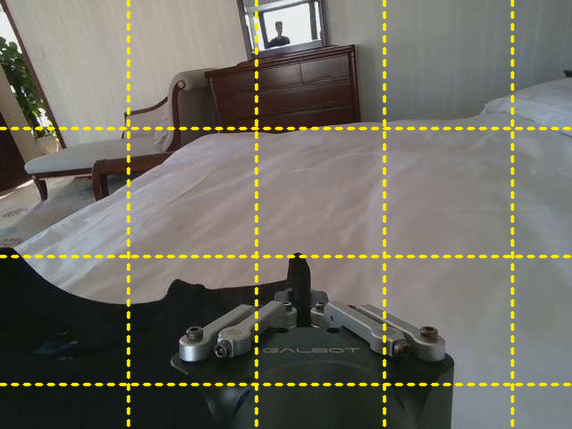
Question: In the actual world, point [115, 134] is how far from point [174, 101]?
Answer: About 1.45 m, straight-line.

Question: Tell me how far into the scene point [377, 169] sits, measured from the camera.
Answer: I'd say 0.70 m.

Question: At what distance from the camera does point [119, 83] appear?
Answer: Approximately 3.43 m.

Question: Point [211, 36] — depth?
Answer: 3.04 m, roughly.

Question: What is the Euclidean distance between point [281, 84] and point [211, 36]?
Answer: Somewhere around 0.95 m.

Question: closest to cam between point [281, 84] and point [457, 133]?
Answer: The nearer one is point [457, 133].

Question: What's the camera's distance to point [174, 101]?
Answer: It's 2.61 m away.

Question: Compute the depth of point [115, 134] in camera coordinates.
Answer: 3.69 m from the camera.

